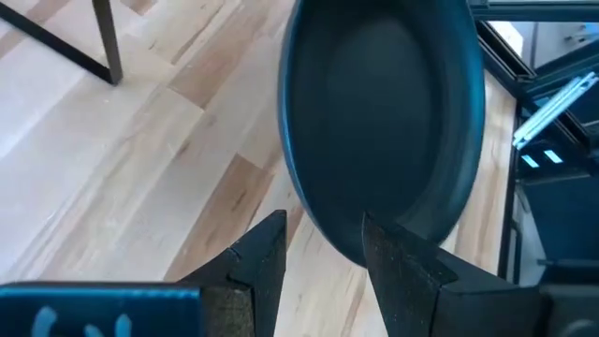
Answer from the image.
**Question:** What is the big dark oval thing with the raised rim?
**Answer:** It looks like a dark plate or shallow dish.

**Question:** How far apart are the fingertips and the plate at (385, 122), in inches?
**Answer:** roughly 5 inches

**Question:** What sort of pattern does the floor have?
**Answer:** It has a wood-plank pattern in mixed light and darker brown tones.

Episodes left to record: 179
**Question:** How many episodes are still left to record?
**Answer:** There are 179 episodes left to record.

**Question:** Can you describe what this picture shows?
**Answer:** A dark plate or shallow dish is seen close up near two black gripper fingers, with a wood-look floor below and dark frames and equipment around the edges.

